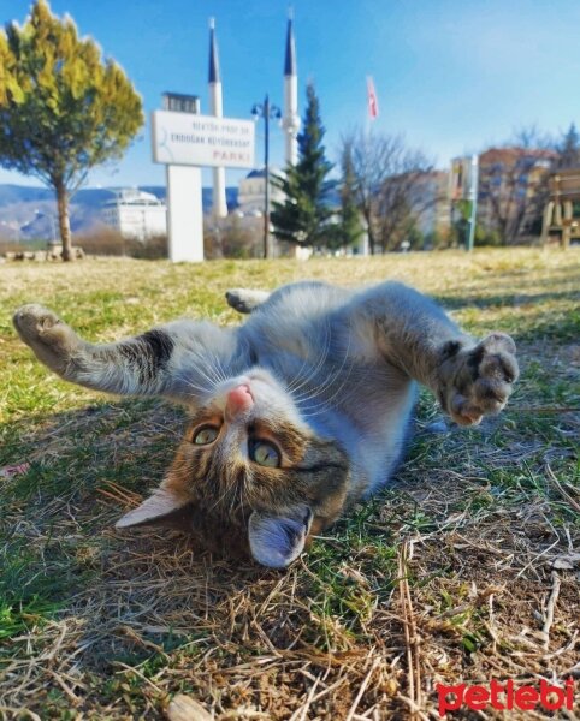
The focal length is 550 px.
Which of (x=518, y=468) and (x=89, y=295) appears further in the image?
(x=89, y=295)

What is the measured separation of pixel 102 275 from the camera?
9.05m

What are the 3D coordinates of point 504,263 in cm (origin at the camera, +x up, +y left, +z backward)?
(170, -377, -957)

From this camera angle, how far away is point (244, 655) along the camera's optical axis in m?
1.35

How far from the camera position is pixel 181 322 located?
2627mm

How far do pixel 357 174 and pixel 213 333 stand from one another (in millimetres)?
35566

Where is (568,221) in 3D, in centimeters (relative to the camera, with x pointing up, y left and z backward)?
(360, -721, -1412)

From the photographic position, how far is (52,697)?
125 cm

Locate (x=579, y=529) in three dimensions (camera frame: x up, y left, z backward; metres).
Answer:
(-0.53, -0.90, -1.70)

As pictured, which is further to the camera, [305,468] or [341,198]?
[341,198]

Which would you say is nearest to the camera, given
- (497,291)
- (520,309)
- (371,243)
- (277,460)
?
(277,460)

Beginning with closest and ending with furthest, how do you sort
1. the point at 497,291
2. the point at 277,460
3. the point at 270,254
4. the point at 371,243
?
the point at 277,460, the point at 497,291, the point at 270,254, the point at 371,243

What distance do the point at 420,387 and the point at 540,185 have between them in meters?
36.4

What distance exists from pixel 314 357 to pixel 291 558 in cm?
101

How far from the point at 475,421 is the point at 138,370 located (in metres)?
1.43

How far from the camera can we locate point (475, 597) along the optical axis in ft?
4.77

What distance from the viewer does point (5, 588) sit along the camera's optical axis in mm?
1566

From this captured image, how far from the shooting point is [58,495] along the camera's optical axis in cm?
217

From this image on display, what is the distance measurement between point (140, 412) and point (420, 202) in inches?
1524

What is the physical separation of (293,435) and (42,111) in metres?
20.5

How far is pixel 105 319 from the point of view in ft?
15.2

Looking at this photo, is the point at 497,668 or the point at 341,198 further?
the point at 341,198

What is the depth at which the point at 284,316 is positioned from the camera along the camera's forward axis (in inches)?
102
